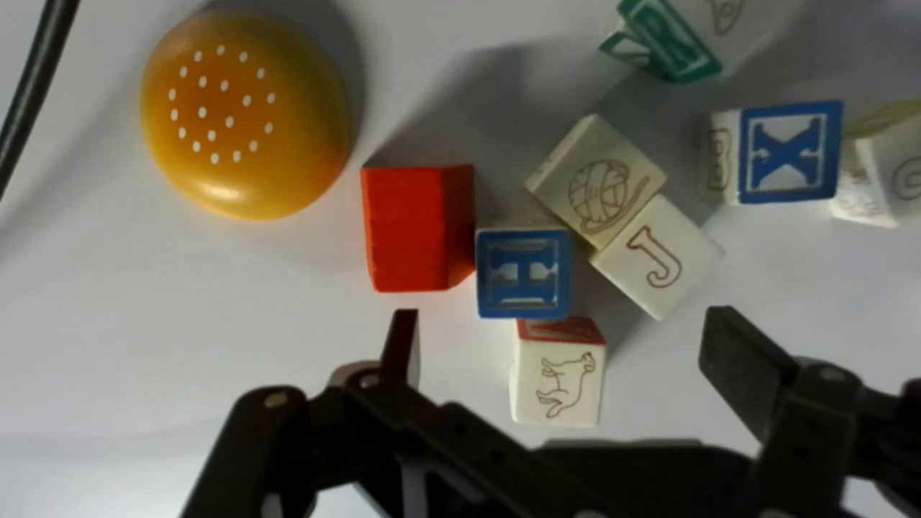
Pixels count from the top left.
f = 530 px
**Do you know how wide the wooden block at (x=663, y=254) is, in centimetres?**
3.0 centimetres

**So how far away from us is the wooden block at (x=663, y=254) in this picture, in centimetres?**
The wooden block at (x=663, y=254) sits about 16.5 centimetres away.

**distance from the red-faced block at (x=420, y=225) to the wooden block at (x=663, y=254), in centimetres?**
Best guess: 7.6 centimetres.

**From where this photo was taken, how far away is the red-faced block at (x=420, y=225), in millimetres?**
162 millimetres from the camera.

